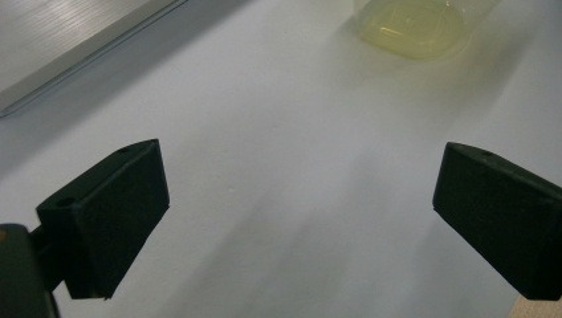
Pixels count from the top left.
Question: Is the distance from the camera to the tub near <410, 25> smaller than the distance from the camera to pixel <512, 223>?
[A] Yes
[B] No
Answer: B

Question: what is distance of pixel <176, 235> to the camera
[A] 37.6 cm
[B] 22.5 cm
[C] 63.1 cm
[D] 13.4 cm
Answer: D

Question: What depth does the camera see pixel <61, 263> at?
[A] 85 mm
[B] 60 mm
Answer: B

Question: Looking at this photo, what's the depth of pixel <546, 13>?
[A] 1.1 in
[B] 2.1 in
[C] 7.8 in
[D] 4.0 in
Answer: C

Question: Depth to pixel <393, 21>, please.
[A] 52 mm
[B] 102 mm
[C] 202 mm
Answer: C

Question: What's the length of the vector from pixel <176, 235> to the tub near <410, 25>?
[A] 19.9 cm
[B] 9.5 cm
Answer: A

